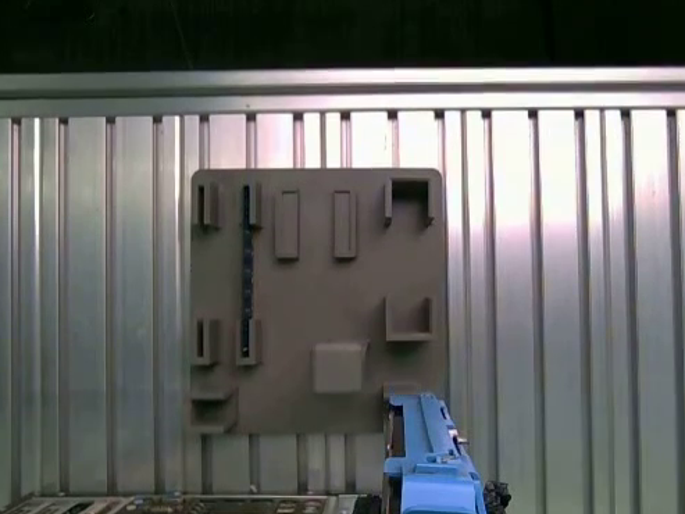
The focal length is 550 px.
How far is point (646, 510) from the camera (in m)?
0.458
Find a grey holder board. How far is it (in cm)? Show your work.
Pixel: (336, 321)
Opposite edges: (318, 170), (318, 431)
Size in pixels = 431 − 170 = 261 px
Real size ≈ 21.3 cm
Distance from the camera = focal length × real size / size in pixels = 550 × 21.3 / 261 = 44.9 cm
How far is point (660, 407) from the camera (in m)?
0.459
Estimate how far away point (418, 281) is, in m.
0.449
